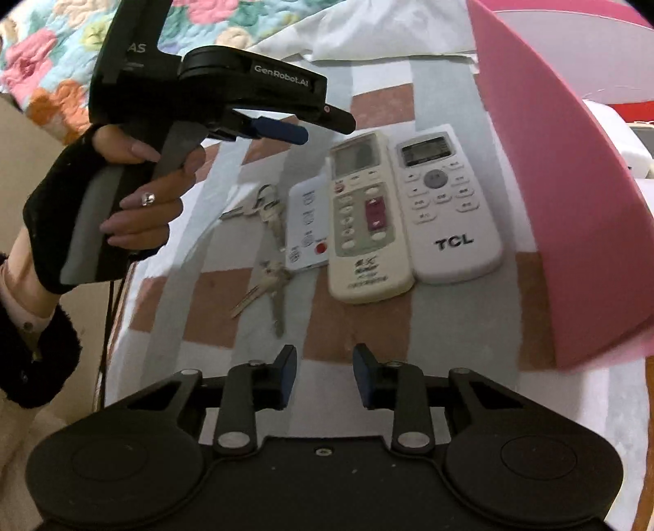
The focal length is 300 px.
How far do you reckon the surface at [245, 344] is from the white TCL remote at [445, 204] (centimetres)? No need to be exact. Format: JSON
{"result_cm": 17}
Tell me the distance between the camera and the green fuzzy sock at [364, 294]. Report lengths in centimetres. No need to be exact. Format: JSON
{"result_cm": null}
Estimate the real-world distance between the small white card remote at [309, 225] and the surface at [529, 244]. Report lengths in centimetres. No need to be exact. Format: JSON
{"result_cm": 16}
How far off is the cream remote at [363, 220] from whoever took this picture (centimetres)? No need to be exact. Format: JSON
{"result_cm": 19}
